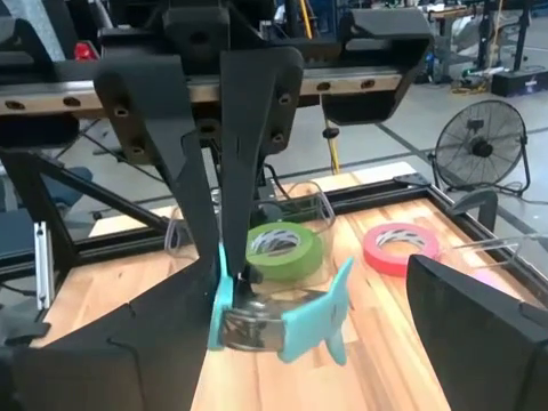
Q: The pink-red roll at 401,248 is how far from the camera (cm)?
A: 62.6
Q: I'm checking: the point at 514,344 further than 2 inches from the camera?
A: yep
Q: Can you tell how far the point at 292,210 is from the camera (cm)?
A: 71.4
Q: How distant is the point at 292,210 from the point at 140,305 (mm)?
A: 645
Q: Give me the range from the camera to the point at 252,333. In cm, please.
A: 8.1
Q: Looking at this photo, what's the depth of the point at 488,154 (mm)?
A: 2225
